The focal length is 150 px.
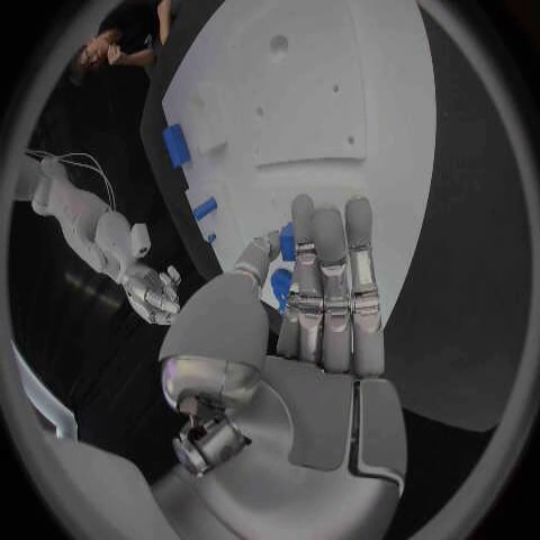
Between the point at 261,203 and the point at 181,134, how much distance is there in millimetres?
179

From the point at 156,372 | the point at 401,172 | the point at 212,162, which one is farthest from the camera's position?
the point at 156,372

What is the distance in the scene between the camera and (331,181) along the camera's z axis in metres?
0.112

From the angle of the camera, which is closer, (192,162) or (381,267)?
(381,267)

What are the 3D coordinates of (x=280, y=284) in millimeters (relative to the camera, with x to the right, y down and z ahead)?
(11, 16, 220)

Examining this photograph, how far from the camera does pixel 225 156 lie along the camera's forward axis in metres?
0.163

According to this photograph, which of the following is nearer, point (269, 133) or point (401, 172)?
point (401, 172)

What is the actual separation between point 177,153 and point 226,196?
110 millimetres

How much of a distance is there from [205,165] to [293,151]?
0.152 m

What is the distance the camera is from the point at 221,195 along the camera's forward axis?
7.96 inches

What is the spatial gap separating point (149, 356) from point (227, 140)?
3.831 feet

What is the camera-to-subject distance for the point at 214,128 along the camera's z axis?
0.445 ft

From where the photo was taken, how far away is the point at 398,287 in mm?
120

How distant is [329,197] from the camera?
0.120 metres

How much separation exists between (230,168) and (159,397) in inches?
38.10

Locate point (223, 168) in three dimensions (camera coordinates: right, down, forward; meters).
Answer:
(-0.065, -0.107, 0.177)

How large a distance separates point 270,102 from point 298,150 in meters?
0.041

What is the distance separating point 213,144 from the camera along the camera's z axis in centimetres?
14.5

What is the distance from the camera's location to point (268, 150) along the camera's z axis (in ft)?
0.409

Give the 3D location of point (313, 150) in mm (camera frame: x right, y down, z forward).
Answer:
(31, -74, 102)

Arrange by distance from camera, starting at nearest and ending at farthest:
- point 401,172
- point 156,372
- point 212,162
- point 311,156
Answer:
point 401,172, point 311,156, point 212,162, point 156,372

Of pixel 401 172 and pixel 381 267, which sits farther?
pixel 381 267

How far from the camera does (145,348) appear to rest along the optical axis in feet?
2.674
